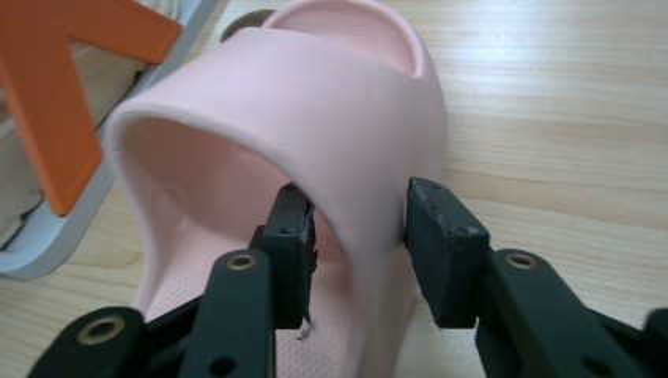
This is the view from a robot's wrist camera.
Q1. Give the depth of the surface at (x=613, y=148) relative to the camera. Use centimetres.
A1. 14.6 cm.

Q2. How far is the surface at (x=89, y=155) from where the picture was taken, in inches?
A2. 6.9 in.

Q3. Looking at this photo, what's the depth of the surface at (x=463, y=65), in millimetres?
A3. 186 mm.

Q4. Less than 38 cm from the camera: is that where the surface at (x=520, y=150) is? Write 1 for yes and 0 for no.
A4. 1

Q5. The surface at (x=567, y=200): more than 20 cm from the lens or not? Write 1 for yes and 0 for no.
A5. 0

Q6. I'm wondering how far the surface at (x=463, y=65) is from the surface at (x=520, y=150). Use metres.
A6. 0.060 m.

